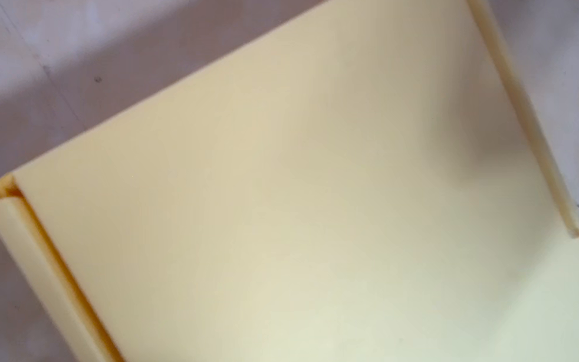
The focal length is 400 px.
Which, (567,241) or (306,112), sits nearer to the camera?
(306,112)

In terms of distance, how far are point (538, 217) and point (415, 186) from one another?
50 mm

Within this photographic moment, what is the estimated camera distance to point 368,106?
120 millimetres

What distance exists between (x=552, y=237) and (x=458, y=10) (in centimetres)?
7.6

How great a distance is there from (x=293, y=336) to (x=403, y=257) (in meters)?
0.040

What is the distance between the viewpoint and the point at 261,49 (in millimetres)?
107

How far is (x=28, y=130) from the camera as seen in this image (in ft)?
0.376

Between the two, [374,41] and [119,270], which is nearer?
[119,270]

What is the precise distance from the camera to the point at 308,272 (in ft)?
0.351

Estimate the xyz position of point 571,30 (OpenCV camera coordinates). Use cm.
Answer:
(13.6, -6.8, 23.1)

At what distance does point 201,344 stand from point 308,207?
0.043 meters

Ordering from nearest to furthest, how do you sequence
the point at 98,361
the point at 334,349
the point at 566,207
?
the point at 98,361 < the point at 334,349 < the point at 566,207

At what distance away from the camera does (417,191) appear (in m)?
0.125

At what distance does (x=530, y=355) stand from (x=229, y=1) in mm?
153

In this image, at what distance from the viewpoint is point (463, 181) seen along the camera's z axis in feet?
0.436

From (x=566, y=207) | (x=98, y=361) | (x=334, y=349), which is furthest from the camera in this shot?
(x=566, y=207)

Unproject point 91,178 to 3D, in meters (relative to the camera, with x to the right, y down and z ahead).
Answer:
(-0.045, -0.001, 0.085)

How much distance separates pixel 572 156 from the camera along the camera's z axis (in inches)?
8.82

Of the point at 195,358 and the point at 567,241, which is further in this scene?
the point at 567,241

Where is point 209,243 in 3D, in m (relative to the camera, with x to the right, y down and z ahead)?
(-0.020, 0.015, 0.096)

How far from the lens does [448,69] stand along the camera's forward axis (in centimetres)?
13.4

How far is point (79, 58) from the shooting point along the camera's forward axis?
0.406 ft

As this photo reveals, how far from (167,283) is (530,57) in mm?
204
